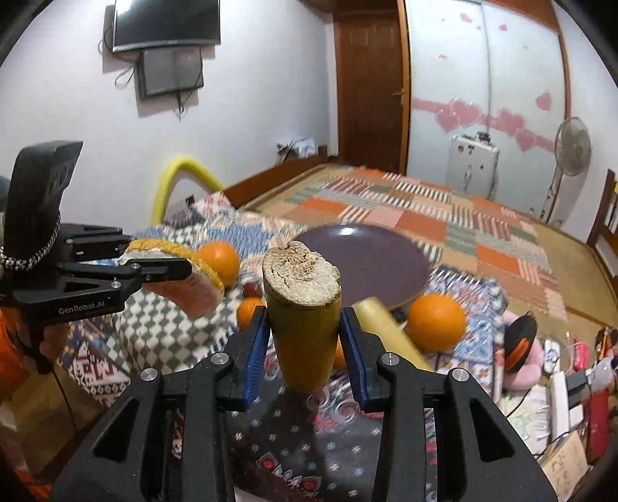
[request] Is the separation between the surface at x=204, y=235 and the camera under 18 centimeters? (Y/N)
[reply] N.
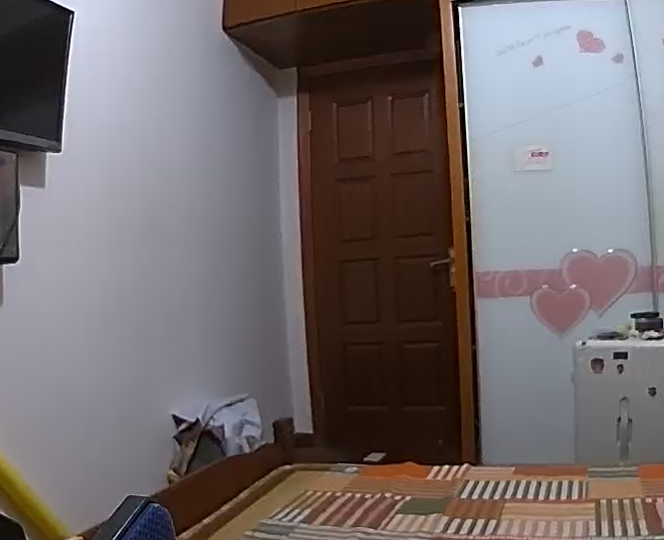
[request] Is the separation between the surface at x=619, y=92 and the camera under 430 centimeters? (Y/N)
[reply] Y.
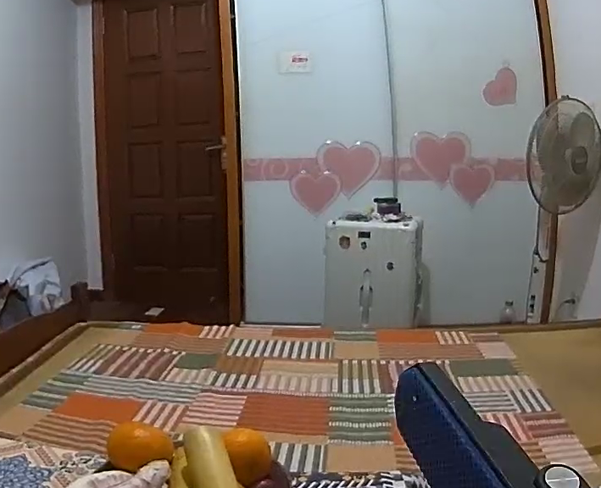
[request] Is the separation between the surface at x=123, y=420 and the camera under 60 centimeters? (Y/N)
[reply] N.
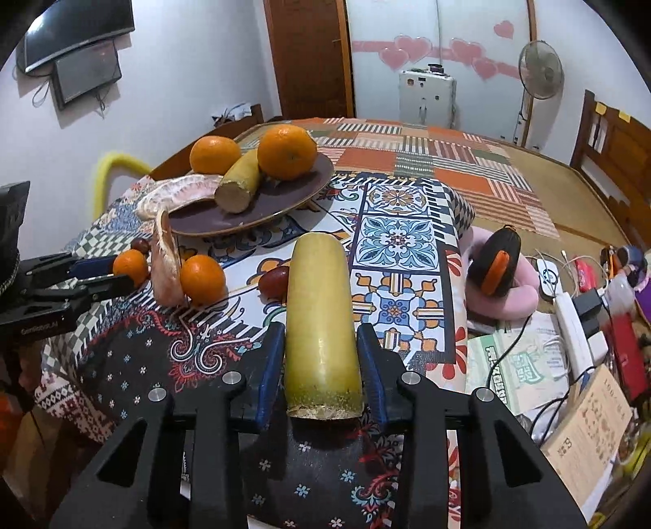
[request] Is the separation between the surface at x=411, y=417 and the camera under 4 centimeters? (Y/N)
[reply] N.
